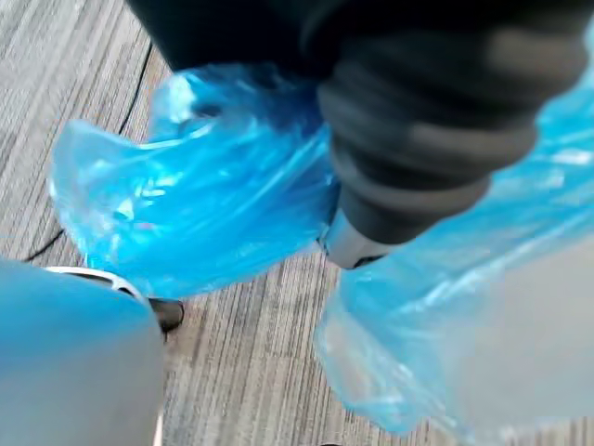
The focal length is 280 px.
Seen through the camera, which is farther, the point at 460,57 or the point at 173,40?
the point at 173,40

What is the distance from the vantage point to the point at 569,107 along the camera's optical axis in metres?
0.174

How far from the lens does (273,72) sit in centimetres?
6.7

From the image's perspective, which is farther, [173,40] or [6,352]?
[6,352]

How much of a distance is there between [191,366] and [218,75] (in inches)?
21.84

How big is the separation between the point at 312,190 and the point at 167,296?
6.6 cm

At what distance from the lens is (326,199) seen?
8.4 cm

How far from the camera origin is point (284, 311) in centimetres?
59.0

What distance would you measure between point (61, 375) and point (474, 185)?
0.655 feet

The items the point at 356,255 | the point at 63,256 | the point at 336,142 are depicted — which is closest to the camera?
the point at 336,142

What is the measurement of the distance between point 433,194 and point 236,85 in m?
0.053

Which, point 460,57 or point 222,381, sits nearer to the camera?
point 460,57

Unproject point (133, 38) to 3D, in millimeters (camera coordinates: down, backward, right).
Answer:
(-412, -598, -367)

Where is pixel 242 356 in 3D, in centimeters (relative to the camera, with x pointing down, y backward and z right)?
(24.1, -54.4, -12.1)

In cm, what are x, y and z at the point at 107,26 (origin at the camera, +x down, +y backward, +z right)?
(-43.1, -58.5, -41.6)

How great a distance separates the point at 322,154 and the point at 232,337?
538 mm

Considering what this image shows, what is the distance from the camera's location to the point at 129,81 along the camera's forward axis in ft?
1.900

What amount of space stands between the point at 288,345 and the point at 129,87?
0.622 metres

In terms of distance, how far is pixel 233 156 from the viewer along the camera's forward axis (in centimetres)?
7.6

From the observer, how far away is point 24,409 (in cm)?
12.3

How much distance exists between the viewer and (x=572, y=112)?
17.7 cm

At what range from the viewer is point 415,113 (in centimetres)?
4.8

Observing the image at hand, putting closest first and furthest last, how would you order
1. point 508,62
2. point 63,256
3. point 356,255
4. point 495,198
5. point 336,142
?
point 508,62
point 336,142
point 356,255
point 495,198
point 63,256
